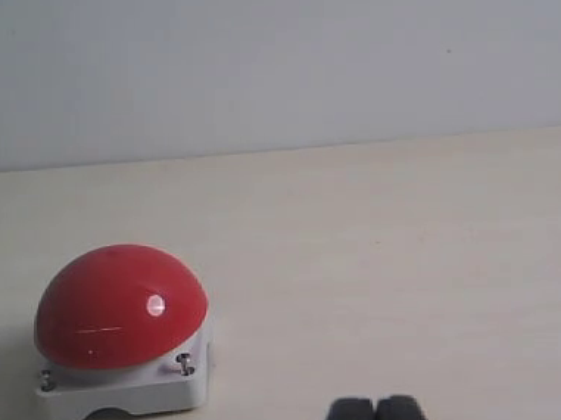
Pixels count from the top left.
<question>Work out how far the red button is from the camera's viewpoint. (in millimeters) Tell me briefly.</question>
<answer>The red button appears at a camera distance of 360 mm.</answer>
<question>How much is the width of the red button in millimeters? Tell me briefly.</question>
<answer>Width-wise, the red button comes in at 90 mm.</answer>
